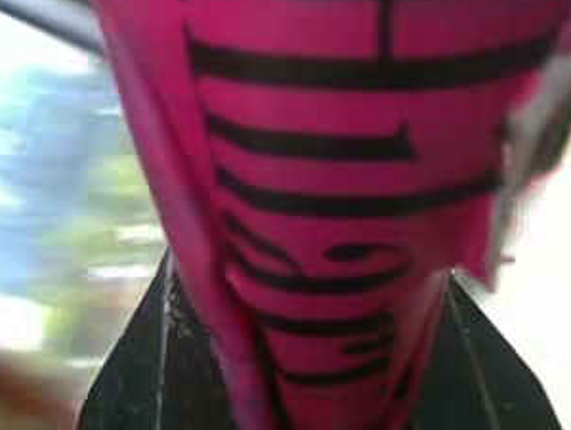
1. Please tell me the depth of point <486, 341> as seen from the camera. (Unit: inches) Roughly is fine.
~3 inches
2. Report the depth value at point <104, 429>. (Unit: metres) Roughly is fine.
~0.06 metres
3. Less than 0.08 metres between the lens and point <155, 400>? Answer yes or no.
yes
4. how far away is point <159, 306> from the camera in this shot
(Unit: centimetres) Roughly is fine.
~7 centimetres
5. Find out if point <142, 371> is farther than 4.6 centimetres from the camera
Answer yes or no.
yes
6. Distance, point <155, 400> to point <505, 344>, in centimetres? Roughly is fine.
~3 centimetres
